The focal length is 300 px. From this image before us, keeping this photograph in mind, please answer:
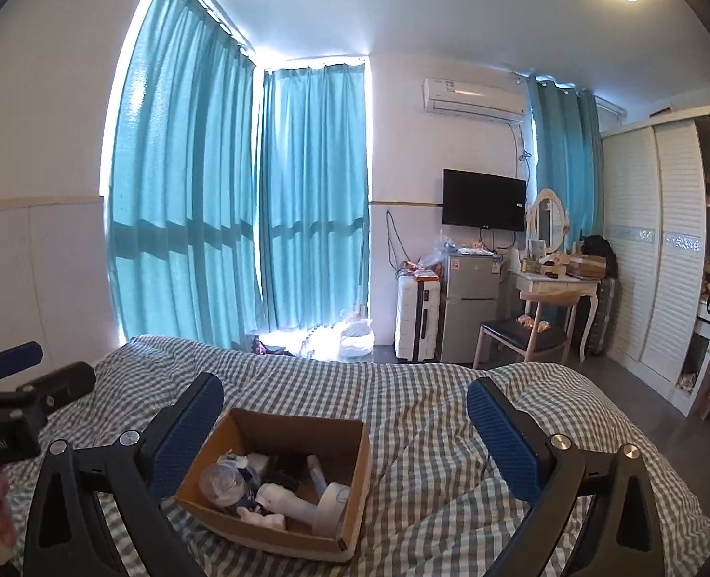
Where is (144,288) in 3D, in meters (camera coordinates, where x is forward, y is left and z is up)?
(1.097, 0.946, 0.004)

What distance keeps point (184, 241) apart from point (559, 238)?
2734 millimetres

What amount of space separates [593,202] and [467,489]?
111.69 inches

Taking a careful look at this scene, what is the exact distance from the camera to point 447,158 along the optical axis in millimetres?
2118

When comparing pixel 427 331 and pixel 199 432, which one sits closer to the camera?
pixel 199 432

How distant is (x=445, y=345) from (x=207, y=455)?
6.212ft

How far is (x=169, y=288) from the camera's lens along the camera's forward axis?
1.234 meters

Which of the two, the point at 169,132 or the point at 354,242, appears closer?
the point at 169,132

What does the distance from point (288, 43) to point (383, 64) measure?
813 mm

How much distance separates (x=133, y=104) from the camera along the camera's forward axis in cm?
80.4

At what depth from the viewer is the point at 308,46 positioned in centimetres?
180.7

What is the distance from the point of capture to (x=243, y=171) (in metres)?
1.988

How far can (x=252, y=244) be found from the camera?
2.271 meters

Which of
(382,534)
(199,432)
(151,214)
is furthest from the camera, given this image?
(151,214)

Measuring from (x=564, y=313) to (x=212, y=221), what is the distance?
9.262 feet

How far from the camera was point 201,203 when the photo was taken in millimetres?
1475

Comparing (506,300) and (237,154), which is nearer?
(237,154)

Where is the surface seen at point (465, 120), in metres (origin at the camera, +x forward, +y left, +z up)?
(2.031, -0.910, 1.370)

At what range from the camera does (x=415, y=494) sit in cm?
33.4

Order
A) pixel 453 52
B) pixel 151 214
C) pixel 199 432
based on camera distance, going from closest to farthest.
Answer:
pixel 199 432 → pixel 151 214 → pixel 453 52

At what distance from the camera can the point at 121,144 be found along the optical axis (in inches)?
31.77

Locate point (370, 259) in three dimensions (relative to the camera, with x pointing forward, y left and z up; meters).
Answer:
(2.367, -0.123, 0.234)

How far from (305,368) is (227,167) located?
1.575 meters
